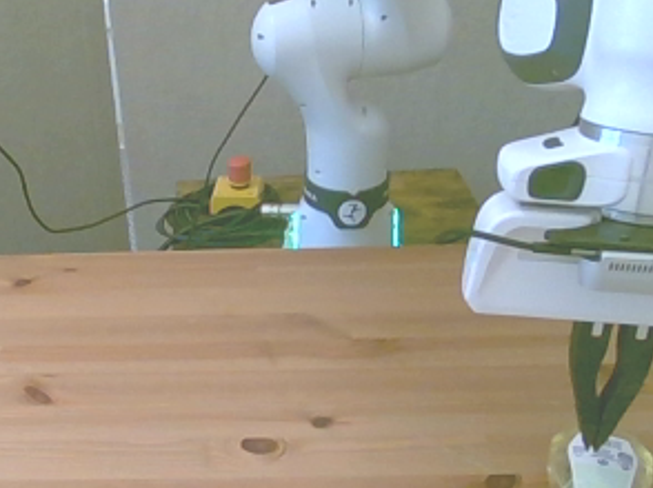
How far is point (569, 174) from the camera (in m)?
0.506
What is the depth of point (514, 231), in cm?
53.8
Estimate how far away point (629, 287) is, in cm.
54.1
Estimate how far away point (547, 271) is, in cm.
54.6
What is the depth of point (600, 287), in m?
0.544
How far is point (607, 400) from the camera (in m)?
0.582
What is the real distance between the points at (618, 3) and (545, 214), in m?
0.121
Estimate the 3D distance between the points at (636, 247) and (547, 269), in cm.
5.2
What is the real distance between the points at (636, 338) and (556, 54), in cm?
18.6
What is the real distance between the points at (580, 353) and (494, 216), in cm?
11.5
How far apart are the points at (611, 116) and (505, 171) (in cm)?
6.4
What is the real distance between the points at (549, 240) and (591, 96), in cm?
8.8
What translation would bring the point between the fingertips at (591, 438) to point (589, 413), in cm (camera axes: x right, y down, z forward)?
-0.9, -1.9, -1.8
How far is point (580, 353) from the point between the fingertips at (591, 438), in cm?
7.2
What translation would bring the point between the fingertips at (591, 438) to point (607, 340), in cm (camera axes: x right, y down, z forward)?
-0.7, -6.8, -4.0
